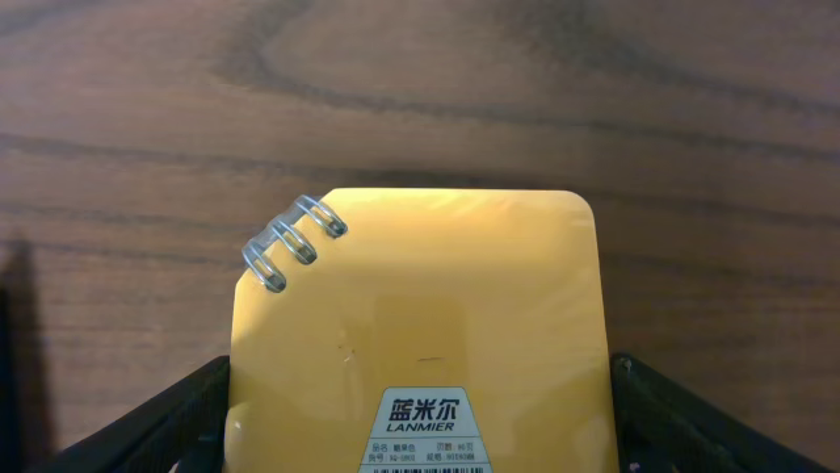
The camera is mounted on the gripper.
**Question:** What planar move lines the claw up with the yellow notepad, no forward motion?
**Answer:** right by 0.1 centimetres; up by 1.7 centimetres

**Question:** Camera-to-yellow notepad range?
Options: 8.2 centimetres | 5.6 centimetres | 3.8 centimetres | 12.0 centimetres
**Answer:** 8.2 centimetres

